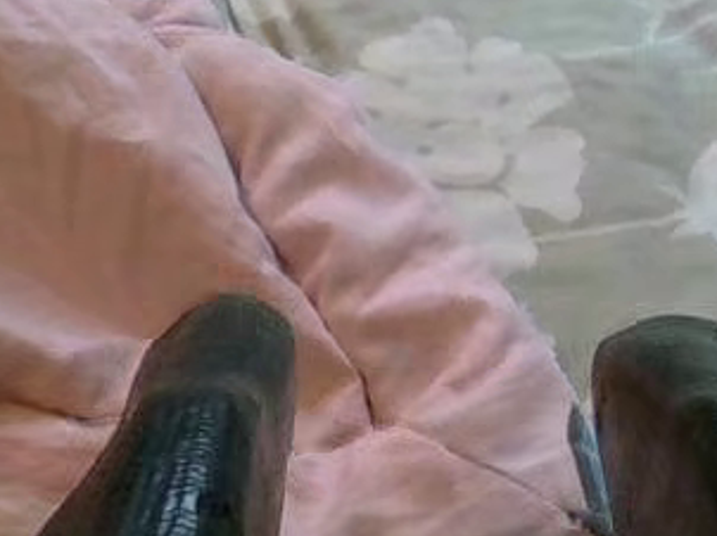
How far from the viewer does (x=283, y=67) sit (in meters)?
0.279

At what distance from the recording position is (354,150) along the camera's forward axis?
10.38 inches

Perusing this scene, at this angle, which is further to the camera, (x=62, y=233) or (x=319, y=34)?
(x=319, y=34)

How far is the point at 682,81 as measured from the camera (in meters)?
0.331

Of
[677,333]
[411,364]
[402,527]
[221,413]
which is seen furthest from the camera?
[411,364]

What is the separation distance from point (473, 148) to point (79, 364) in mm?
146

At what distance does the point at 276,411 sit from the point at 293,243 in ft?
0.537

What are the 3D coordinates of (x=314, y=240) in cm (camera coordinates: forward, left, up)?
(24.9, 1.1, 0.7)

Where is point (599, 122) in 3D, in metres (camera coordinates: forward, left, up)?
(0.317, -0.080, 0.048)

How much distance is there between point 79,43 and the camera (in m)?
0.261

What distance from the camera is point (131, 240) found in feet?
0.792

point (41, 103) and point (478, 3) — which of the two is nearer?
point (41, 103)

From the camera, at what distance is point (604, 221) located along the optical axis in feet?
0.945

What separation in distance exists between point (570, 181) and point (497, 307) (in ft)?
0.269

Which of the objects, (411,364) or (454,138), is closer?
(411,364)

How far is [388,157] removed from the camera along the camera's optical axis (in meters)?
0.266

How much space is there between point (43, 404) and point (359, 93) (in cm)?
15.7

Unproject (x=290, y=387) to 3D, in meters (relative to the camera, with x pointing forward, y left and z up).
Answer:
(0.098, 0.007, -0.012)

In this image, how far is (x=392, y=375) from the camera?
0.228 meters

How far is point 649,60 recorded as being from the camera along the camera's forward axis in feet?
1.112

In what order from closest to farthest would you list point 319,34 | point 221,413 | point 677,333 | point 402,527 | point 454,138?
1. point 221,413
2. point 677,333
3. point 402,527
4. point 454,138
5. point 319,34

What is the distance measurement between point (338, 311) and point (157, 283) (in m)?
0.045

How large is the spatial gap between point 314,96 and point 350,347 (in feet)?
0.259
